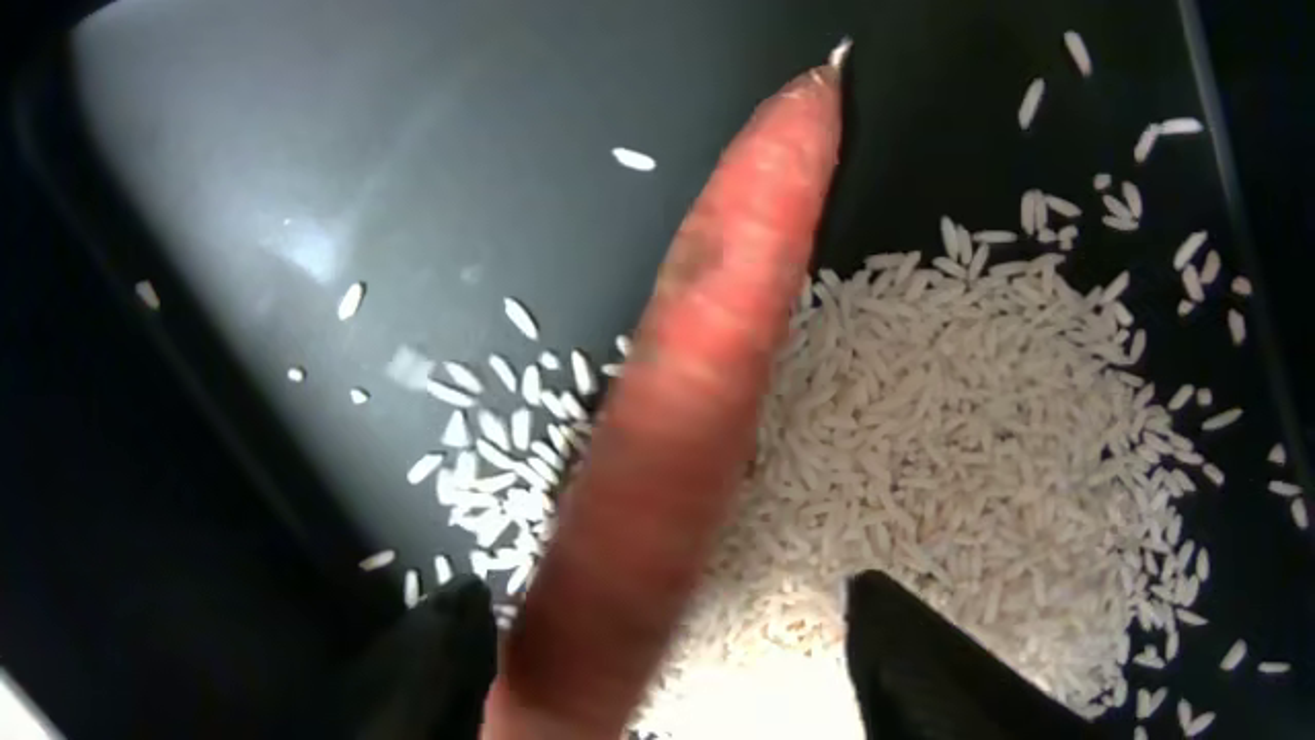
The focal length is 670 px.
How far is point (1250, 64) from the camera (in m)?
0.10
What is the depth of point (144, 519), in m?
0.09
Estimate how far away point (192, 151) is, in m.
0.10
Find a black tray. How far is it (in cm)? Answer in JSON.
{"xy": [309, 206], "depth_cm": 9.9}
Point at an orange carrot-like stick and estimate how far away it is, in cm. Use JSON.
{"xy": [679, 391], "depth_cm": 8.4}
